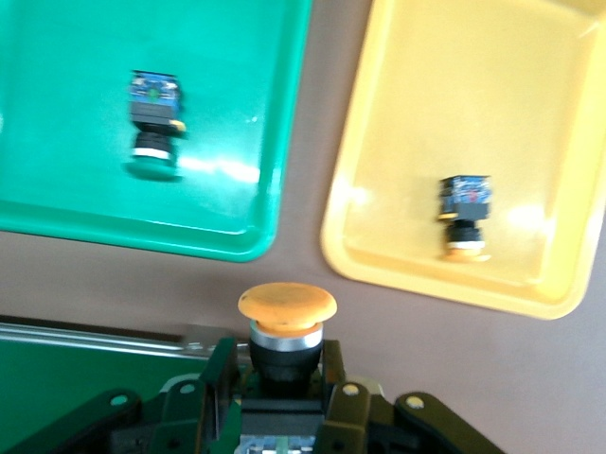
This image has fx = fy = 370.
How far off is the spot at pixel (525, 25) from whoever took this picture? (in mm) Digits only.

362

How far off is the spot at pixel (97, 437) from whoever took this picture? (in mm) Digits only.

95

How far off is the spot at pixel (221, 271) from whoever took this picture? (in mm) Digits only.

321

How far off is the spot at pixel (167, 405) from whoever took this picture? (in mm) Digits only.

109

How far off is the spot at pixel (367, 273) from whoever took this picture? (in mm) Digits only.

319

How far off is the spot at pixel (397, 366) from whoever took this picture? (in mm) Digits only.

350

